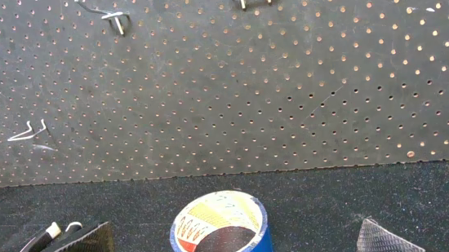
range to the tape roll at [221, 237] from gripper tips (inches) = 8
